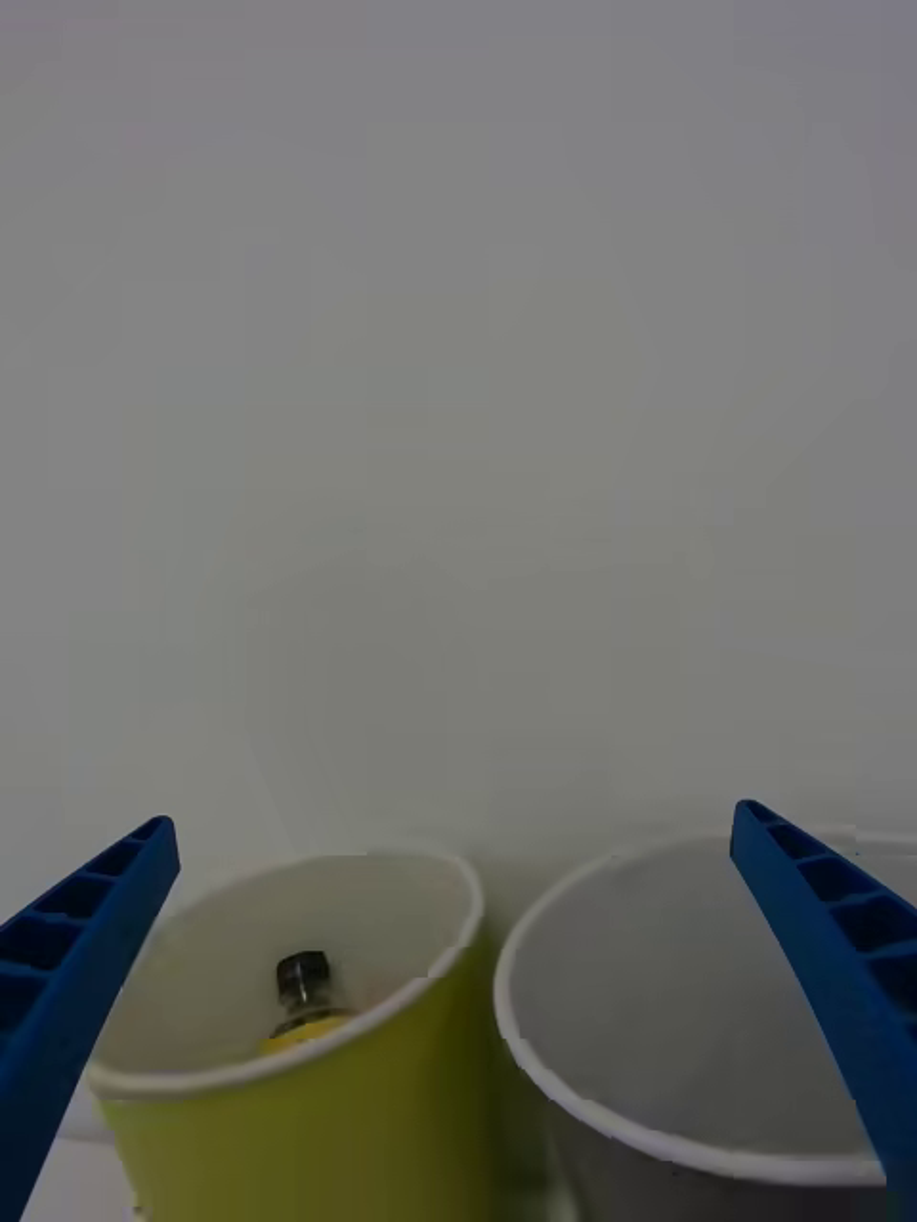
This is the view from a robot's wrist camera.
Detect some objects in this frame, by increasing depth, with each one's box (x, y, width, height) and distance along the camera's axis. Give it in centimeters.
1. yellow-green bucket: [88, 852, 409, 370]; 29.8 cm
2. bottle with black cap: [260, 951, 92, 103]; 41.5 cm

